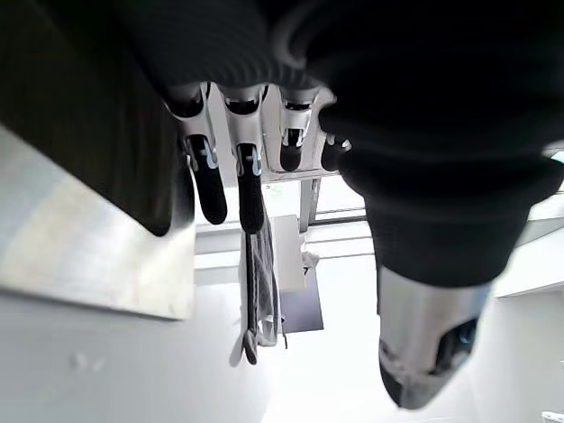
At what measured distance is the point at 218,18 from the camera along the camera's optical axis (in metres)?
0.06

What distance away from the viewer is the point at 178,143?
145 mm

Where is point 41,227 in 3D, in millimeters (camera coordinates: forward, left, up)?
(63, 53, -4)

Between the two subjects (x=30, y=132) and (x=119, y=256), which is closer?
(x=30, y=132)

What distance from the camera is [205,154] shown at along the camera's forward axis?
0.13 metres

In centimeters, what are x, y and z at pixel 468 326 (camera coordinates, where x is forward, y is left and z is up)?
(6.9, -4.8, -2.9)

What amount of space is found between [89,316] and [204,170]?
8.0 cm

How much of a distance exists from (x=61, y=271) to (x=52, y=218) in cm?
1.3

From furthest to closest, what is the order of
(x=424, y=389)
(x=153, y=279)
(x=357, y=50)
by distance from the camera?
1. (x=153, y=279)
2. (x=424, y=389)
3. (x=357, y=50)

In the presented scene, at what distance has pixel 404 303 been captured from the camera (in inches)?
2.87

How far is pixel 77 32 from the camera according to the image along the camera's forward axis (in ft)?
0.26

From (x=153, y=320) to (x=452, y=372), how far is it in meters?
0.10

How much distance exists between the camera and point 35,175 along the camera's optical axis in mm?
63

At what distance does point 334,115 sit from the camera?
65 millimetres

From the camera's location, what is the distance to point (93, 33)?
0.277 ft

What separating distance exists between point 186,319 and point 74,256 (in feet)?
0.26

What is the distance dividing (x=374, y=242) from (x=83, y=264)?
0.08 meters

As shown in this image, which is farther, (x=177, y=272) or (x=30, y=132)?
(x=177, y=272)

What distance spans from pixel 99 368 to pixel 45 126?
0.06 meters

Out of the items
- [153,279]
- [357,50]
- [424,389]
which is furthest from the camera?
[153,279]

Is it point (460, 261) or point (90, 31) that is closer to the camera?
point (460, 261)

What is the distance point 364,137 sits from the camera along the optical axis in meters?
0.06

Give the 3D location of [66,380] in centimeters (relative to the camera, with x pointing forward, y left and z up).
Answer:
(6.3, 4.9, -3.8)
